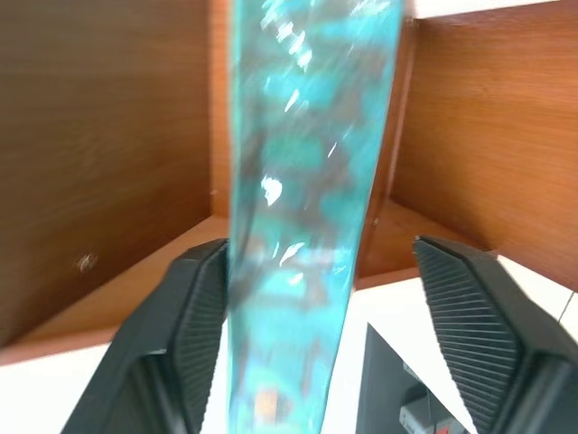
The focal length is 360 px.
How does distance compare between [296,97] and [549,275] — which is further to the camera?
[549,275]

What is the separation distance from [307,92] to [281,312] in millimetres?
55

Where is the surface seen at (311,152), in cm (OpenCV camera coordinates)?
(0.5, -1.5, 8.4)

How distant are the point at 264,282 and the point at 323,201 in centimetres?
2.6

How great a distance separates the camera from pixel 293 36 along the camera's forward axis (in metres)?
0.078

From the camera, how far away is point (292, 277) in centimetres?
9.2

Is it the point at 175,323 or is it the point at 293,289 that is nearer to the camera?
the point at 175,323

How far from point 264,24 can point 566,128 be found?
0.218 metres

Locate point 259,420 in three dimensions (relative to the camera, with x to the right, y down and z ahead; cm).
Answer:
(-0.9, 6.1, 10.5)

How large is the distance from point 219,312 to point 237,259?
0.014m

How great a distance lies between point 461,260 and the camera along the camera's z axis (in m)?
0.081

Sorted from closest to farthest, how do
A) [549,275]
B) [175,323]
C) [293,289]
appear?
[175,323] → [293,289] → [549,275]

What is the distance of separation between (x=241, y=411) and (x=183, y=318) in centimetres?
5.4

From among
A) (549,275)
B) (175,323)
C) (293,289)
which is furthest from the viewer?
(549,275)

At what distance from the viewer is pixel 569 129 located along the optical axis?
0.685ft

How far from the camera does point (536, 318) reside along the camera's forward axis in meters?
0.064

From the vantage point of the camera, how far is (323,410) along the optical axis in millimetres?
108

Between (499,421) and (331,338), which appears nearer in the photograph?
(499,421)

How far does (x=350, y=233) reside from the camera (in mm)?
92

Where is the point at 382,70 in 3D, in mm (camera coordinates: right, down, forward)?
(22, -35, 83)

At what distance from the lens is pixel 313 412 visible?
0.107 meters

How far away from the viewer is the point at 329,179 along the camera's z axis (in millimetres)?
86
